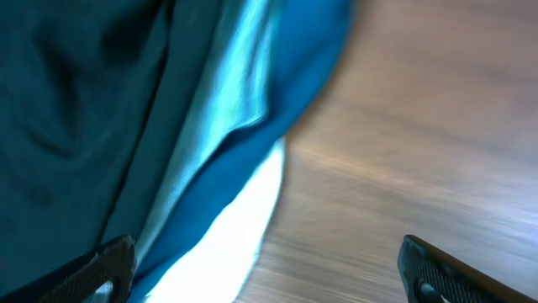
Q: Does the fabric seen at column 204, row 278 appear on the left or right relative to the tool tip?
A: left
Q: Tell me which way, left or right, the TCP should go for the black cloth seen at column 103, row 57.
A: left
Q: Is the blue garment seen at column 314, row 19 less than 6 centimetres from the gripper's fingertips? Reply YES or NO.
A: NO
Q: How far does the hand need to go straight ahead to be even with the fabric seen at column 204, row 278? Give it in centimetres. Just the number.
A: 7.6
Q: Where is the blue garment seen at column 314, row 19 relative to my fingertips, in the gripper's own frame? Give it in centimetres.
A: 2.9 to the right / 7.2 up / 11.7 forward
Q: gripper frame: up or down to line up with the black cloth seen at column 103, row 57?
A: up
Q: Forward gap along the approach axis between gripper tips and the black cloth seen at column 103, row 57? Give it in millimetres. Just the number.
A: 106
